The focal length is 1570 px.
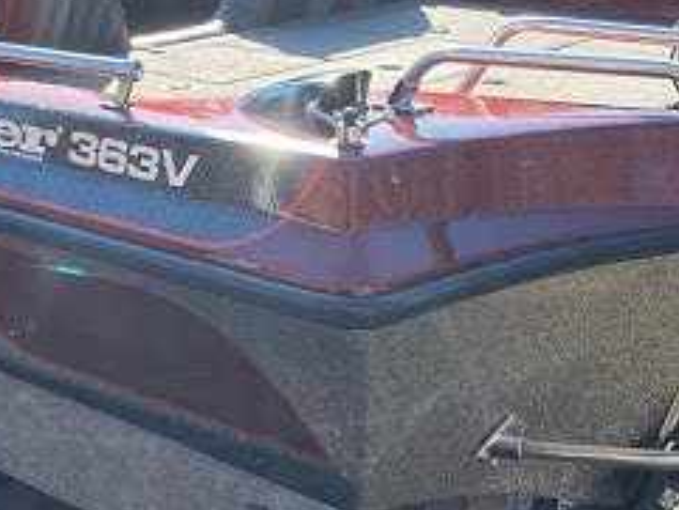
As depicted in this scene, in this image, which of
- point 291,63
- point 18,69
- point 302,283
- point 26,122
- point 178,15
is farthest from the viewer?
point 178,15

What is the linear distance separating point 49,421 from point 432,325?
2.26 ft

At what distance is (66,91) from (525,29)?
79 centimetres

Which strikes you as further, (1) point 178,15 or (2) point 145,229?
(1) point 178,15

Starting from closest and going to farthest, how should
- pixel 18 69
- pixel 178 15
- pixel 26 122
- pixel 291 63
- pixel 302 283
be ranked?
1. pixel 302 283
2. pixel 26 122
3. pixel 18 69
4. pixel 291 63
5. pixel 178 15

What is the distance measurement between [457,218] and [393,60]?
156cm

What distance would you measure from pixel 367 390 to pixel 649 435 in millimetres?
712

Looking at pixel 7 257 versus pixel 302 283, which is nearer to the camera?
pixel 302 283

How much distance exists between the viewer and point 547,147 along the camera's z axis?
94.3 inches

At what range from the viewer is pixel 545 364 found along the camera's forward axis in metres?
2.44

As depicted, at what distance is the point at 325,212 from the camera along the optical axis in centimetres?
221

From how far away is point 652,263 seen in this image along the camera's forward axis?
2.48 metres

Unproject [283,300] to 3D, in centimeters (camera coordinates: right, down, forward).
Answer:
(-8, 6, 221)

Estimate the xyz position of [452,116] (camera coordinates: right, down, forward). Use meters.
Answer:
(0.17, -0.21, 2.46)

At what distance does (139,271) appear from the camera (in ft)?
7.88

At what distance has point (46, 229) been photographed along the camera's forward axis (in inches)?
98.7

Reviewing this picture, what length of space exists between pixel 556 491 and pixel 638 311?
1.02 ft

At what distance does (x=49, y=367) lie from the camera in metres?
2.66

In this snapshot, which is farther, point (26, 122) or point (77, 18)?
point (77, 18)

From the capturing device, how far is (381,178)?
7.27 feet

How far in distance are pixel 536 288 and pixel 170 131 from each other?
0.60m

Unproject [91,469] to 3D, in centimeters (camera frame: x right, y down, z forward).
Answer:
(-40, 34, 249)

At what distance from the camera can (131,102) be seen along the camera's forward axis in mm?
2557
